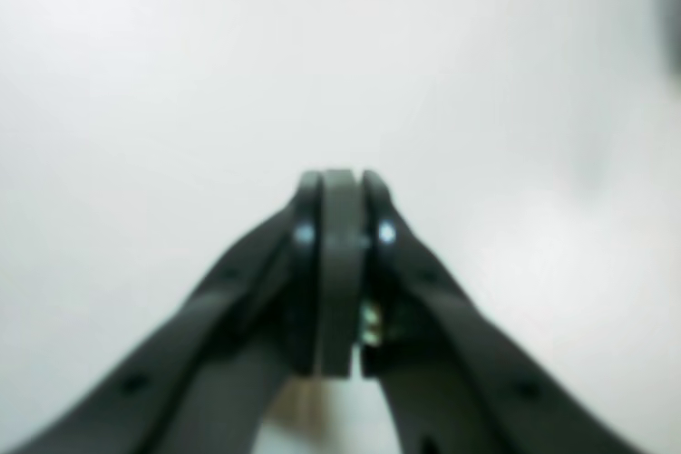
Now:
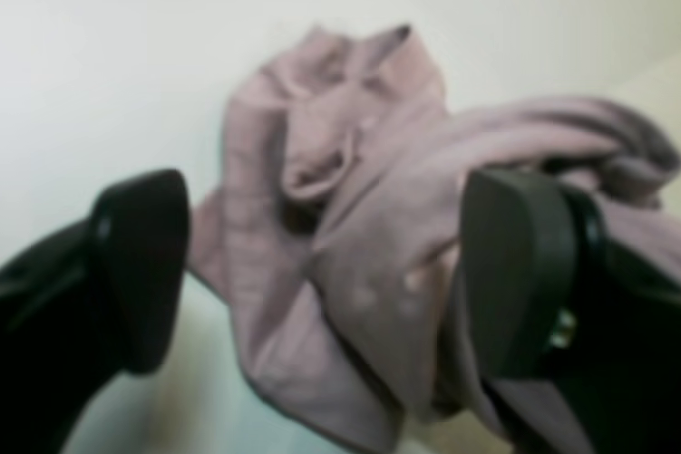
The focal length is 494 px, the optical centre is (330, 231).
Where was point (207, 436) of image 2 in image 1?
hidden
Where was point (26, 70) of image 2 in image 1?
out of view
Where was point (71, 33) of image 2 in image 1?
out of view
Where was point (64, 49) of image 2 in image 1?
out of view
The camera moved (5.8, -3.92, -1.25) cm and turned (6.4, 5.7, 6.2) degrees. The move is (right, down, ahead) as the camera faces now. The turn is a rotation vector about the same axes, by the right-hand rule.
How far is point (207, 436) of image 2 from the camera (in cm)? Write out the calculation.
Same point in image 1: hidden, so can't triangulate
Depth ≈ 18.2 cm
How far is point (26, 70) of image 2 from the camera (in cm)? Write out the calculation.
Same point in image 1: out of view, so can't triangulate
Depth ≈ 16.5 cm
